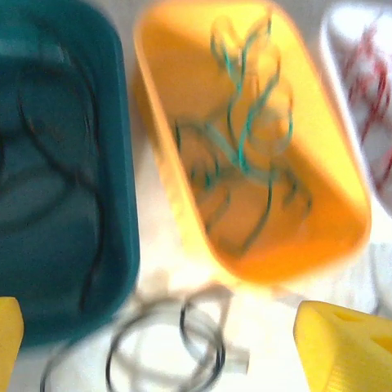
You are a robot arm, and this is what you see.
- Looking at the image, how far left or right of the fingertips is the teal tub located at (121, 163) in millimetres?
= 25 left
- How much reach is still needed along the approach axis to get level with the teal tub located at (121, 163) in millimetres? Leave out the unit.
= 140
